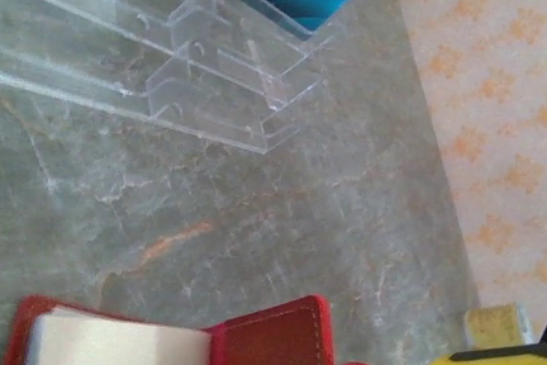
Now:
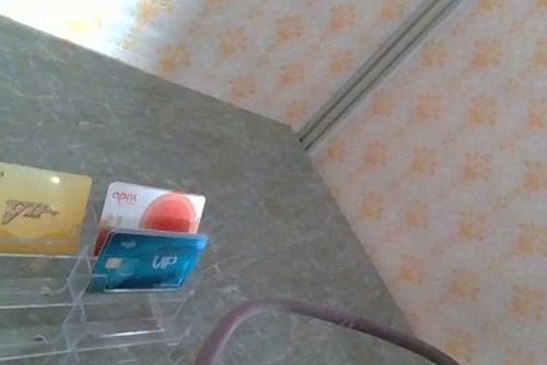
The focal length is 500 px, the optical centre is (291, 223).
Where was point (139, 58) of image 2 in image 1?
out of view
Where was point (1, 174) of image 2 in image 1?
out of view
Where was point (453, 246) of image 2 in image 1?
[526, 130]
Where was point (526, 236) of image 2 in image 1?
out of view
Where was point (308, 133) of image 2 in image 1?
out of view
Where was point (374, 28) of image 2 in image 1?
out of view
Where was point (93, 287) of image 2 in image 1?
out of view
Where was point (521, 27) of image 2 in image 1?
out of view
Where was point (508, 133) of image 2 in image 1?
out of view
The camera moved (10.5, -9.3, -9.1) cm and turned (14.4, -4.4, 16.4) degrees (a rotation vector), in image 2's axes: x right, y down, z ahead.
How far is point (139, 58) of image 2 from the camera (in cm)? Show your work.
In image 1: out of view, so can't triangulate
Estimated depth ~ 70.6 cm
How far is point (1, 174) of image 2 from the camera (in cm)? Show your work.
In image 1: out of view, so can't triangulate
Estimated depth ~ 29.2 cm
